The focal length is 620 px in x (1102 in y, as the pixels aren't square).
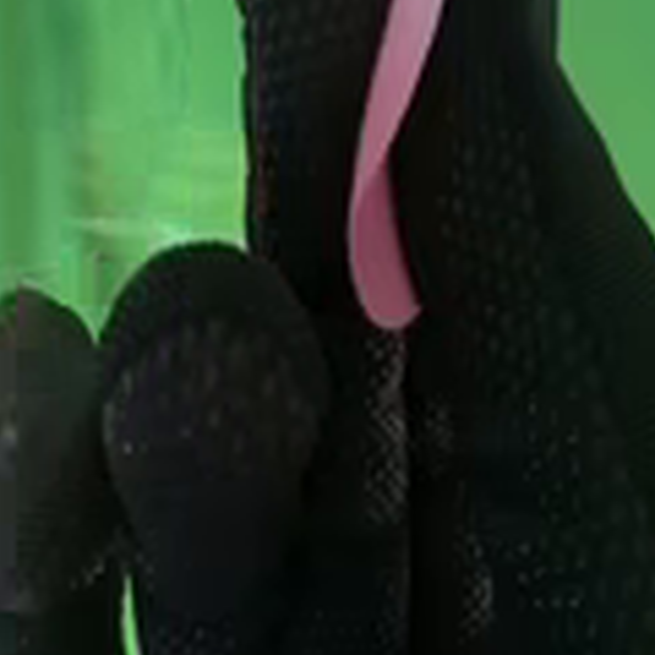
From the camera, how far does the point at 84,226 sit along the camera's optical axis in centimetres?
116.7

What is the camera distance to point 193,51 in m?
1.10

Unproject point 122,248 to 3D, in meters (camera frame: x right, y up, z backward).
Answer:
(-0.397, 0.086, -1.173)

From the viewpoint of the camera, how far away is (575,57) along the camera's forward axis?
107.0 centimetres

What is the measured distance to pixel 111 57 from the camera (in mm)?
1108

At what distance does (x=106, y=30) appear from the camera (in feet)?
3.61

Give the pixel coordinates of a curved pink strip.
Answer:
[379, 253]

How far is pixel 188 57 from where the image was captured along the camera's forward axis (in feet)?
3.60

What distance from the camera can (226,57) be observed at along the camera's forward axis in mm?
1095

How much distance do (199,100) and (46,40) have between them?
29.1 cm

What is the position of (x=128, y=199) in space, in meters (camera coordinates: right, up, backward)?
(-0.378, 0.136, -1.153)

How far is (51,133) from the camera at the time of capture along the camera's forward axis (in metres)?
1.14
